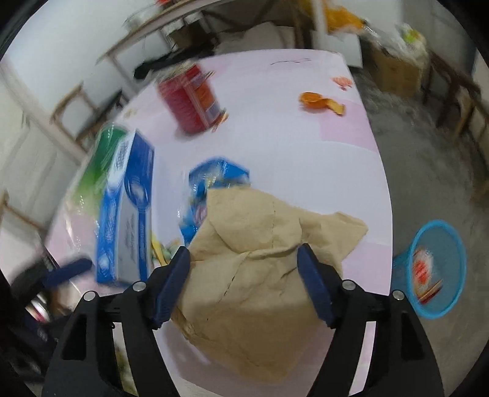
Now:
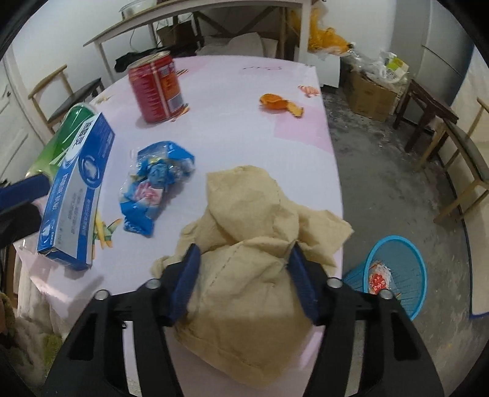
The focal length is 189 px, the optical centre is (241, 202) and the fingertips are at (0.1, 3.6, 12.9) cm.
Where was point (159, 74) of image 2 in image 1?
[191, 86]
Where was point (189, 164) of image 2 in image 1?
[245, 180]
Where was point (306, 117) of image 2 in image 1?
[348, 114]
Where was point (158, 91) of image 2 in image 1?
[193, 103]
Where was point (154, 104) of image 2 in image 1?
[192, 117]
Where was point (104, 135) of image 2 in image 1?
[144, 155]
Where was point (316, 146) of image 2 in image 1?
[364, 146]
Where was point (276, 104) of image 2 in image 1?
[317, 104]
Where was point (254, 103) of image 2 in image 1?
[293, 102]
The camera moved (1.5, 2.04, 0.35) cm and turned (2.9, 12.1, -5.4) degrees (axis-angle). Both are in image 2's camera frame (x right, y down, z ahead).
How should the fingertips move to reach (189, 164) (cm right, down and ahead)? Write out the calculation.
In image 1: (245, 180)
Lens distortion: small
Without the rotation = (245, 180) rotated by (-2.9, -12.1, 5.4) degrees = (206, 188)
Disparity in y = 188 - 164 = 24 px
Pixels from centre = 188 - 202 = -14 px
Depth = (focal length * move down - pixels from centre * move ahead) / disparity = (189 * 2.04 - (-14) * 0.35) / 24 = (385.56 - (-4.9)) / 24 = 390.46 / 24 = 16.3 cm
Right of the camera: about -4.7 cm
Down from the camera: about -3.4 cm
Offset = (right, down, depth) - fingertips = (-4.7, -3.4, 16.3) - (0.1, 3.6, 12.9) = (-4.8, -7.0, 3.4) cm
Between the fingers? no
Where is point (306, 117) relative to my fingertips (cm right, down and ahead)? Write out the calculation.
In image 1: (348, 114)
Lens distortion: too large to triangulate
Depth: about 21.3 cm
Right of the camera: about 8.2 cm
Down from the camera: about -10.8 cm
Offset = (right, down, depth) - fingertips = (8.2, -10.8, 21.3) - (0.1, 3.6, 12.9) = (8.1, -14.4, 8.4) cm
Between the fingers? no
